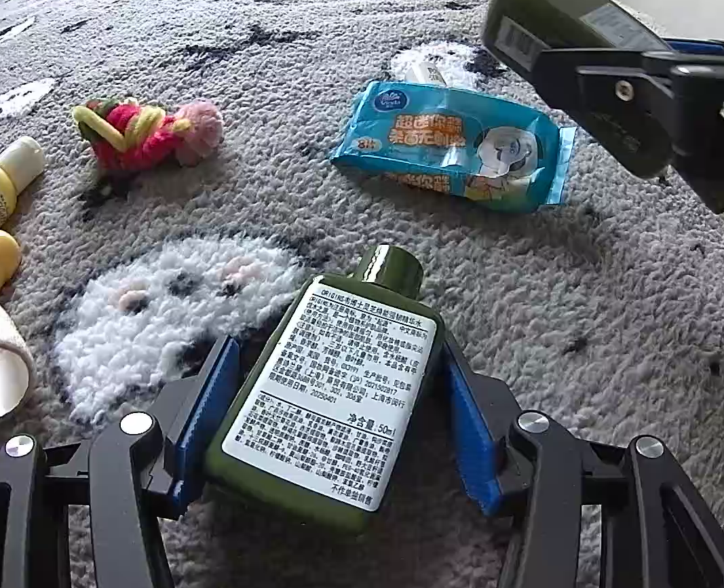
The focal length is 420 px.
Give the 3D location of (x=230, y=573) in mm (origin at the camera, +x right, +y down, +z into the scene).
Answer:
(-31, 72, 84)

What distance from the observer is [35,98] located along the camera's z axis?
0.649ft

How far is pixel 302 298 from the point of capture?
10.7 centimetres

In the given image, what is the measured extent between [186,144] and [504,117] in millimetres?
135

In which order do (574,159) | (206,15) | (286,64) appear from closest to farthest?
1. (574,159)
2. (286,64)
3. (206,15)

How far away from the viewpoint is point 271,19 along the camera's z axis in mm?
259

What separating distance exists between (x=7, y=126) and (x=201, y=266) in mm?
206

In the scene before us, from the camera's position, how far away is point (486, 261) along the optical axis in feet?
0.474

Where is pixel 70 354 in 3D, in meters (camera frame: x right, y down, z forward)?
(-0.094, 0.023, 0.111)

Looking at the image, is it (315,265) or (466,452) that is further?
(315,265)

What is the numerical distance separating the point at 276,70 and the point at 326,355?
188mm

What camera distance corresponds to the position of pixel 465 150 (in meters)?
0.156

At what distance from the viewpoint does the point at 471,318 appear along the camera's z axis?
132 millimetres

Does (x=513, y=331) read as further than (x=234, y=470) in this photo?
Yes

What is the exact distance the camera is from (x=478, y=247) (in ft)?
0.487

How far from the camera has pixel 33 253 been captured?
13.4 centimetres

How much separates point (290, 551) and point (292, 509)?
0.026m

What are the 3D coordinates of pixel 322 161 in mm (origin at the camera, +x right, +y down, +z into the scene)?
(-16, -55, 168)

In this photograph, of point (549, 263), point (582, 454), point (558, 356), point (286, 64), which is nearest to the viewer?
point (582, 454)

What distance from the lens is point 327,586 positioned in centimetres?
8.5

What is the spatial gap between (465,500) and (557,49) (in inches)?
5.15

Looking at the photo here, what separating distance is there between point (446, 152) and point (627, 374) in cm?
10.8

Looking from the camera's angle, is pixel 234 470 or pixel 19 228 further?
pixel 19 228
